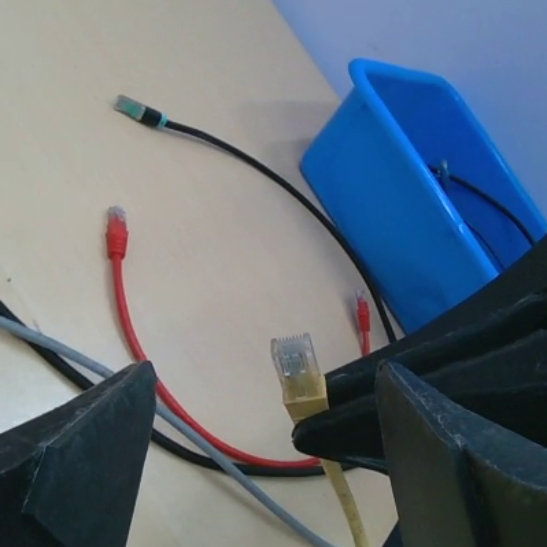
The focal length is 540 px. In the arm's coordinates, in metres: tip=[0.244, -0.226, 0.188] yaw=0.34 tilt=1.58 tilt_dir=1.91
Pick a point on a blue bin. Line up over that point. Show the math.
Blue bin: pixel (433, 244)
Where the gripper would land: (39, 533)
Gap right in the picture ≈ 0.262 m
Gap up in the picture ≈ 0.296 m
Picture right, in the arm's axes = (cos(yaw), sin(yaw)) = (cos(0.34), sin(0.34)) = (0.943, 0.333)
Picture up, in the arm's axes = (-sin(yaw), cos(yaw)) = (-0.333, 0.943)
Move = gap right × picture right + gap up × picture up = 0.262 × (0.943, 0.333) + 0.296 × (-0.333, 0.943) = (0.148, 0.366) m
Target = tip + move = (0.244, -0.226) + (0.148, 0.366) = (0.392, 0.140) m
Distance to move = √(0.148² + 0.366²) = 0.395 m
Lined up to begin with (within 0.02 m)? 0.395 ≥ 0.02, so no
